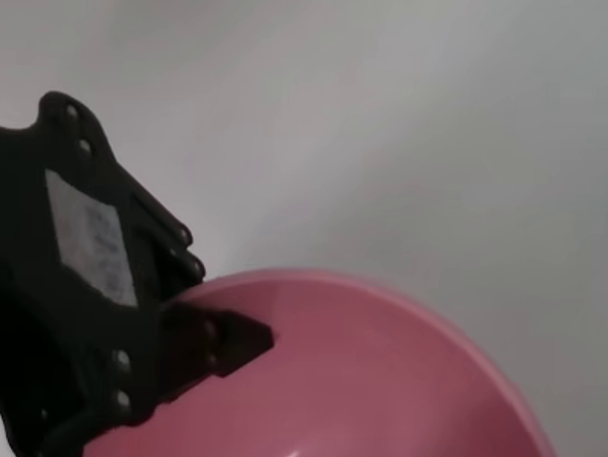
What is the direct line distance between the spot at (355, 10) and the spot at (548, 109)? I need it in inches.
1.4 in
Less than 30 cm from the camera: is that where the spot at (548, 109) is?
yep
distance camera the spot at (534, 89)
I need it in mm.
142 mm
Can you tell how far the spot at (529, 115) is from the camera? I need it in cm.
14.1 cm
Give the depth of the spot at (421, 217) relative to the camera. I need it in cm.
14.2 cm
